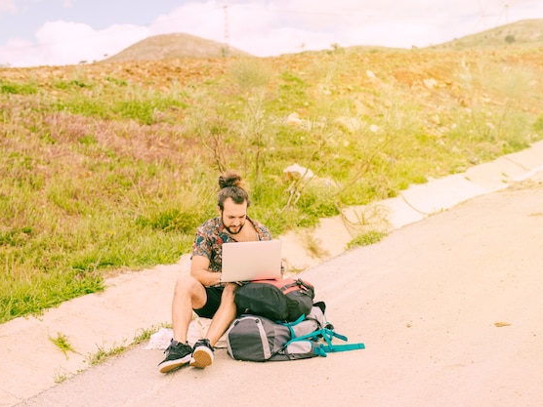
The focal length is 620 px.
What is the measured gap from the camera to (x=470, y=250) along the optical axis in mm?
7707

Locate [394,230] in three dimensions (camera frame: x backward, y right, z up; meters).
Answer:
(-9.35, 1.87, -0.42)

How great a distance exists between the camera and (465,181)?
12.6 metres

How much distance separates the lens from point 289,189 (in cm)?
911

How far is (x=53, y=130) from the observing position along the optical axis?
31.1 feet

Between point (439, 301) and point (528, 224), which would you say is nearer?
point (439, 301)

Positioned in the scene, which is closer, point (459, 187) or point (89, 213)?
point (89, 213)

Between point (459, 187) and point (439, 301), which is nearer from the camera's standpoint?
point (439, 301)

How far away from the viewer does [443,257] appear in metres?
7.49

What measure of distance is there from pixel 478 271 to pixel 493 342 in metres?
2.12

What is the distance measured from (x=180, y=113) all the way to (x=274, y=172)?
3.10 m

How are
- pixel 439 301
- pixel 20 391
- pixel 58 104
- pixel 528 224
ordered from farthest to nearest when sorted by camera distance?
pixel 58 104 > pixel 528 224 > pixel 439 301 > pixel 20 391

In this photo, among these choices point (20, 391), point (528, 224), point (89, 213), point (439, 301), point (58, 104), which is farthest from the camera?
point (58, 104)

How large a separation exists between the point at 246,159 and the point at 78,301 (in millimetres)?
5010

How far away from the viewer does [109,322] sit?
5.44m

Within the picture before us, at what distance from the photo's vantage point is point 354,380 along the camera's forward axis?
165 inches

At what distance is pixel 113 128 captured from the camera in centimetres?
1034

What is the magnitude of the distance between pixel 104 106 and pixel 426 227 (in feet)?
20.6

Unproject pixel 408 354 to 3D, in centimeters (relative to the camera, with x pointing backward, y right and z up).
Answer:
(-460, 103, -113)

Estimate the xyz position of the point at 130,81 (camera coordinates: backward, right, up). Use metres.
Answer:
(-14.06, -3.21, 2.78)

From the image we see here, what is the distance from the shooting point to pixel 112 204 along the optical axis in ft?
25.4

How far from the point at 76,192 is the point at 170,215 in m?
1.24

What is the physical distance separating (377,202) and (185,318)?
589 cm
